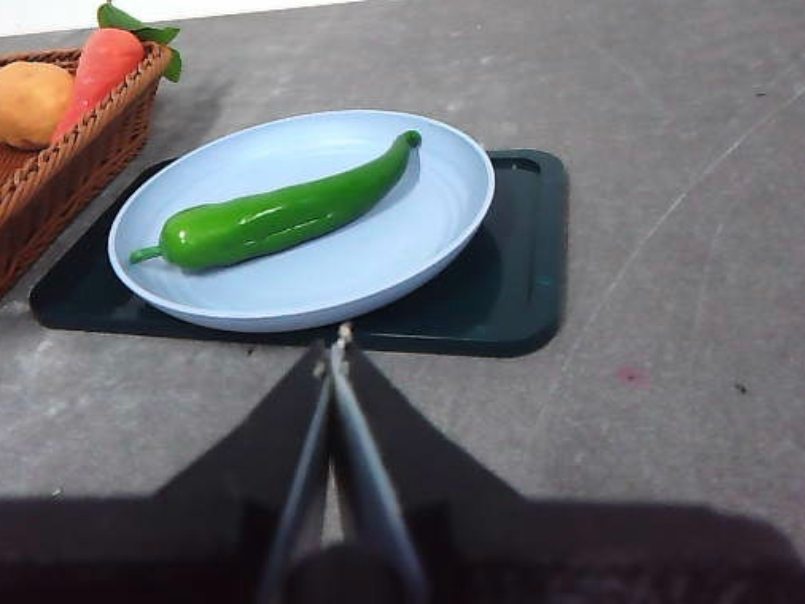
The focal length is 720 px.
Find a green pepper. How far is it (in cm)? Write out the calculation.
Location: (226, 232)
Edges: (273, 192), (292, 246)
Size in pixels = sqrt((292 - 273)^2 + (246 - 192)^2) = 57 px
Real size ≈ 2.8 cm
Distance = focal length * real size / size in pixels = 720 * 2.8 / 57 = 35.4 cm
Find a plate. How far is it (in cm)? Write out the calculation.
Location: (360, 267)
Edges: (113, 269), (492, 175)
Size in pixels = sqrt((492 - 113)^2 + (269 - 175)^2) = 390 px
Real size ≈ 18.5 cm
Distance = focal length * real size / size in pixels = 720 * 18.5 / 390 = 34.2 cm
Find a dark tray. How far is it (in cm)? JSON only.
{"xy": [495, 304], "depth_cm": 30.6}
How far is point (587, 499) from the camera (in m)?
0.23
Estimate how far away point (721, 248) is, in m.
0.32
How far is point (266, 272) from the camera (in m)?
0.35
